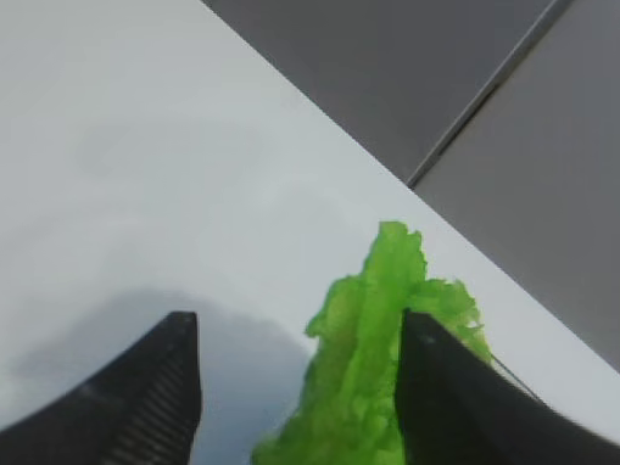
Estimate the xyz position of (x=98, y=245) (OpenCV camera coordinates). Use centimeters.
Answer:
(-9.0, 0.5, 25.1)

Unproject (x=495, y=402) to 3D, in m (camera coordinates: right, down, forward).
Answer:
(0.026, 0.024, 0.083)

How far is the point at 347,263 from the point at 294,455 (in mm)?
191

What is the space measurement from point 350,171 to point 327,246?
6.0 centimetres

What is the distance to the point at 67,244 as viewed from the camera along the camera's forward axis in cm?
24.6

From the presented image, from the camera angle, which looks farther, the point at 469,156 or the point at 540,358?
the point at 469,156

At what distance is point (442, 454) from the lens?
92mm

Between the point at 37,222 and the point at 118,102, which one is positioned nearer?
the point at 37,222

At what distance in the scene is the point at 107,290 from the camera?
24.1 cm

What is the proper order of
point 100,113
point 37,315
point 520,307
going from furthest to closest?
point 520,307 > point 100,113 > point 37,315

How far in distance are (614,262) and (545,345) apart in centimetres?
34.0

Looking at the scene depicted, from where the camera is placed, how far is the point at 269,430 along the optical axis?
23.4 centimetres

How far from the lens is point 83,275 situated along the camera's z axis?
240mm

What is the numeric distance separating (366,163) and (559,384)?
0.159 meters

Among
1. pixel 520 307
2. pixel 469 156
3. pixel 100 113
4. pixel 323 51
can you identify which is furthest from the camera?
pixel 323 51

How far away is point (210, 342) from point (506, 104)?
46.8cm

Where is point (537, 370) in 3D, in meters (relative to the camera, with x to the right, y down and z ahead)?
(0.118, 0.072, 0.311)

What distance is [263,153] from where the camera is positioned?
324 millimetres

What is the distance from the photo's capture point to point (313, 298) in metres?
0.280

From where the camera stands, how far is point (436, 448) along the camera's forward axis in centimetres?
9.6

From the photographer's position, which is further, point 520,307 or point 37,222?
point 520,307

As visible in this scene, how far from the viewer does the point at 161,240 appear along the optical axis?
0.870 feet

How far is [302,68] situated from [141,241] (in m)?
0.547
